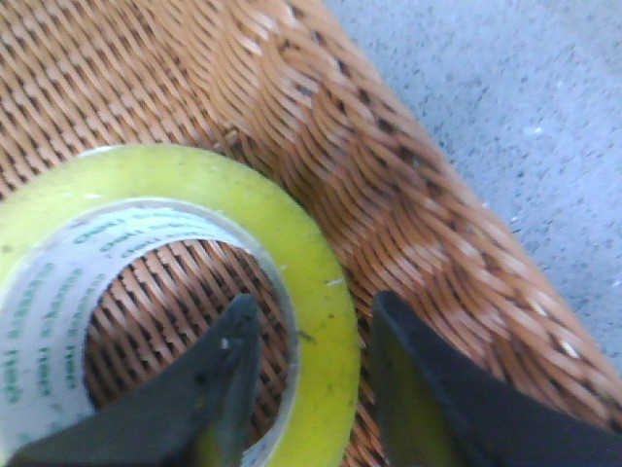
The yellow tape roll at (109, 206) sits 6.4 centimetres from the gripper's fingertips.
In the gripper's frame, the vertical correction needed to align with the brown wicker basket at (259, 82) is 5.7 centimetres up.
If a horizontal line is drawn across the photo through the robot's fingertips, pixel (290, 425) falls below it.
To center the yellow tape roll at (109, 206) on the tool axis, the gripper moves 5.3 centimetres left and 2.9 centimetres up.
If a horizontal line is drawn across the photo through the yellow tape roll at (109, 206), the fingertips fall below it.
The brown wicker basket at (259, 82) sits 9.0 centimetres from the gripper's fingertips.
